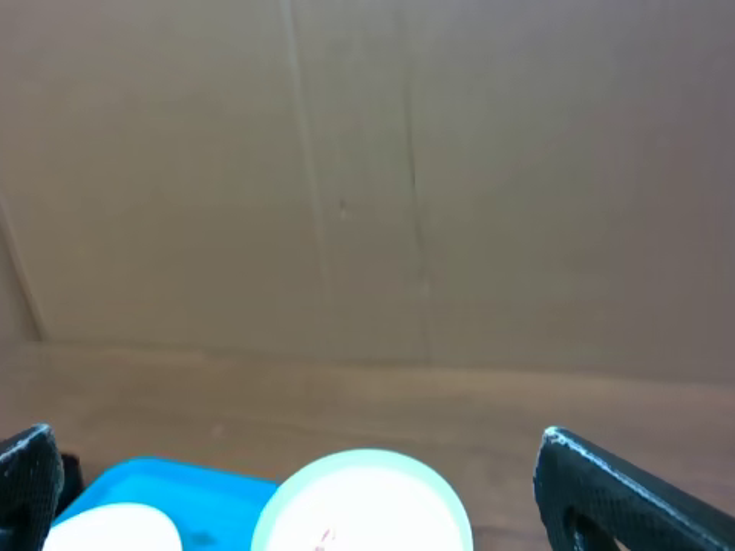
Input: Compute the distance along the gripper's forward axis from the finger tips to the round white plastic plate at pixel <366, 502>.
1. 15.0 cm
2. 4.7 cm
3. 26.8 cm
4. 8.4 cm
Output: 3.
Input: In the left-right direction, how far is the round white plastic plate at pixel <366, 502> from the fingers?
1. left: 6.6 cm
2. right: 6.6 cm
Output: 2.
